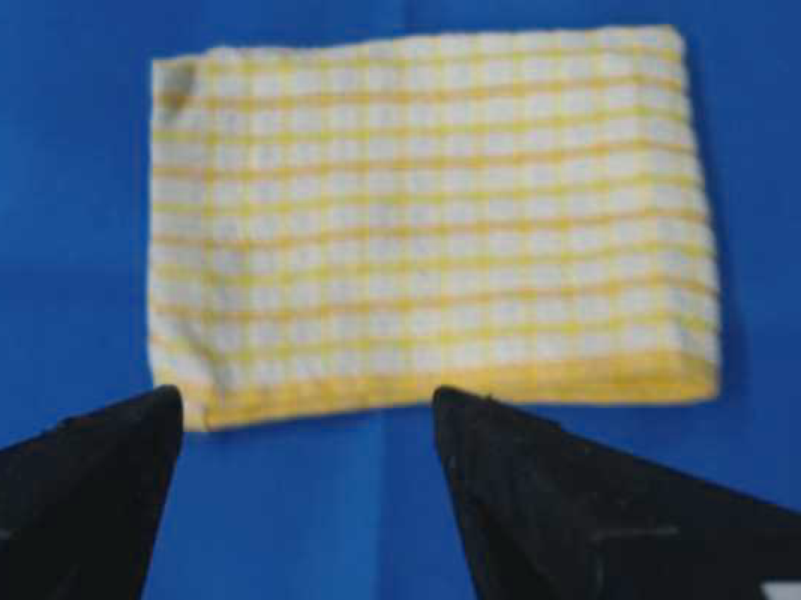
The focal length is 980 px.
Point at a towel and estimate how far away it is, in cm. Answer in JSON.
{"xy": [434, 209], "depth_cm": 32.3}
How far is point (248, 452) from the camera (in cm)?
31.3
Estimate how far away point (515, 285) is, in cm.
31.0
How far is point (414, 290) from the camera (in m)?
0.315
